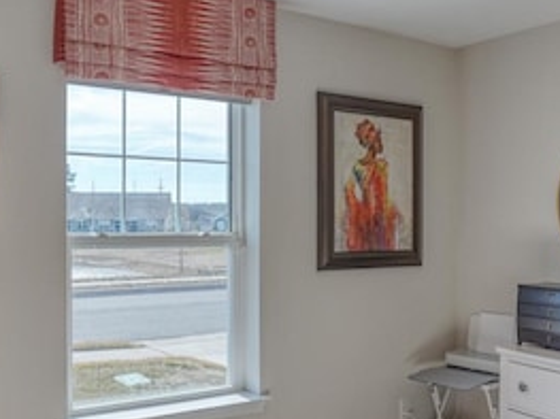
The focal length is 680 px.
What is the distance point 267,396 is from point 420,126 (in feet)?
5.56

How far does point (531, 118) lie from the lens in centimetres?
362

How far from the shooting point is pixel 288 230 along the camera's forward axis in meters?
3.25

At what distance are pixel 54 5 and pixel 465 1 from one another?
180 centimetres

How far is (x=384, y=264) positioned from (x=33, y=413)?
1.88 m

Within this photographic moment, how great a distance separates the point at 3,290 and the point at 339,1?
192 centimetres

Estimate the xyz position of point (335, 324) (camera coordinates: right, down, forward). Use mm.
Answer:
(277, 582, 3409)

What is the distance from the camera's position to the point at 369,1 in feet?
10.4

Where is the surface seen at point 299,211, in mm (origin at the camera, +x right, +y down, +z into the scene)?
(91, 14, 3291)

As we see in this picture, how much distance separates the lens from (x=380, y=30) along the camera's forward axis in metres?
3.63

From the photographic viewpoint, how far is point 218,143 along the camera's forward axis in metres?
3.17

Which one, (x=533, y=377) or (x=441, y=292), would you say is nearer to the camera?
(x=533, y=377)

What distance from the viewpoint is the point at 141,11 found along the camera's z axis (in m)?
2.79

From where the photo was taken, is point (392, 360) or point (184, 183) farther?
point (392, 360)

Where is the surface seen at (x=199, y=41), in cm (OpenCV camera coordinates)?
(-35, -71, 295)

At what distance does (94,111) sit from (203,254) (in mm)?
790

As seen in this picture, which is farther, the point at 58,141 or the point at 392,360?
the point at 392,360

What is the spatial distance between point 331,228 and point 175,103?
0.98 metres

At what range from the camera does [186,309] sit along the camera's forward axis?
3.03m

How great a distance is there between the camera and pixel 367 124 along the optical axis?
11.6 feet

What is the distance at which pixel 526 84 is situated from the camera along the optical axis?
12.0 feet
